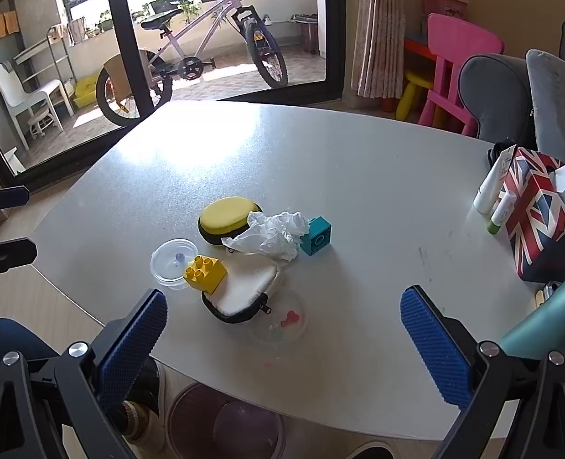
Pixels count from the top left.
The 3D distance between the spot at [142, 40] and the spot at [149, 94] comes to 17.1 inches.
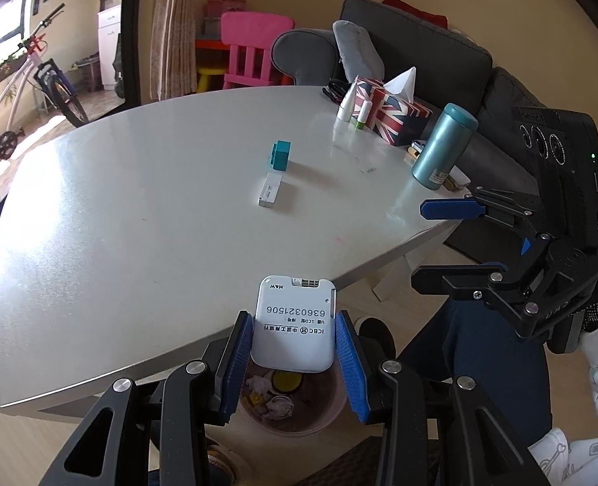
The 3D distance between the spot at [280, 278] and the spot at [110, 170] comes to 13.7 inches.
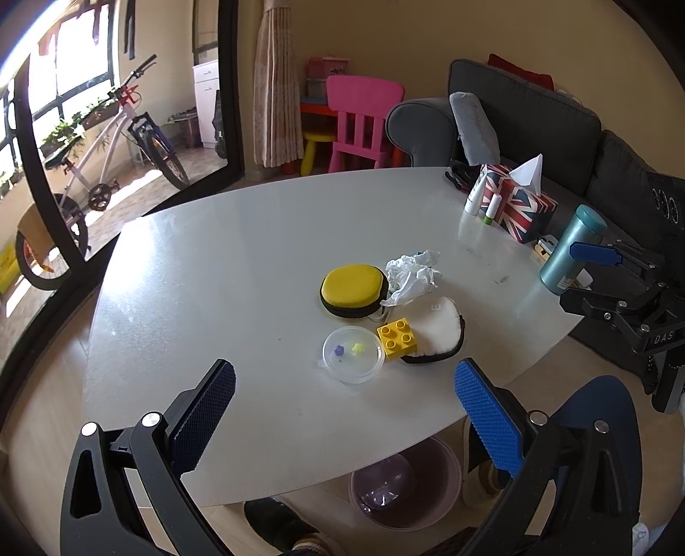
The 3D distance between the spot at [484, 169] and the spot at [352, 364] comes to 17.9 inches.
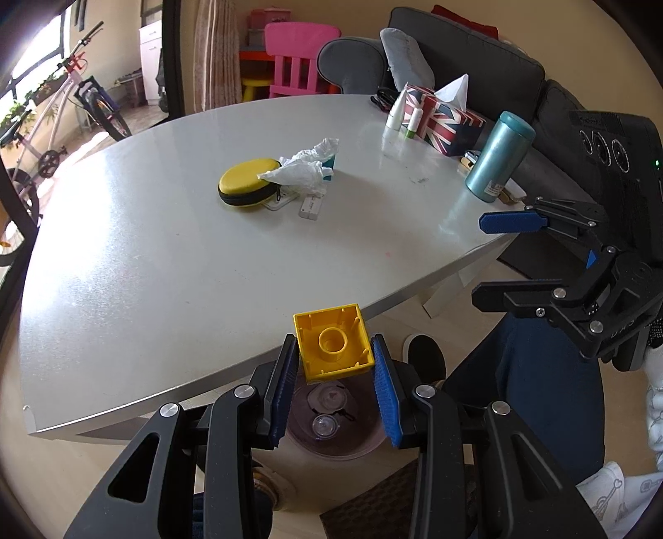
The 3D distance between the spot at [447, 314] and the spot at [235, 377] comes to 29.2 inches.
